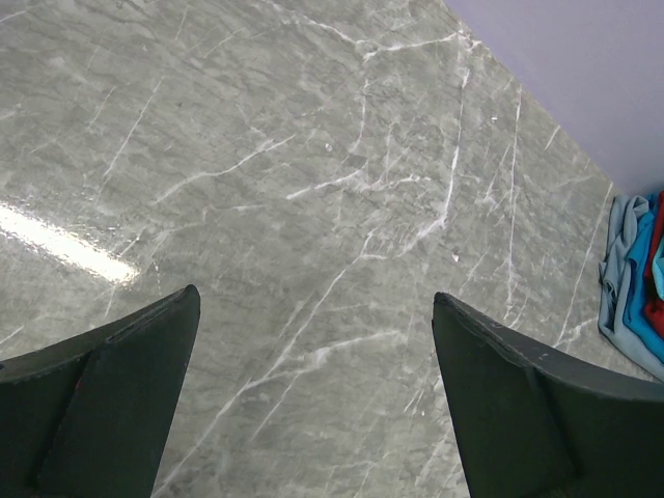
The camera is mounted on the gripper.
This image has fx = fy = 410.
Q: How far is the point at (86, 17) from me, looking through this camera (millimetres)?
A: 275 mm
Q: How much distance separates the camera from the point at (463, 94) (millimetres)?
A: 474 mm
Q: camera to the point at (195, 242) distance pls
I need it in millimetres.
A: 289 mm
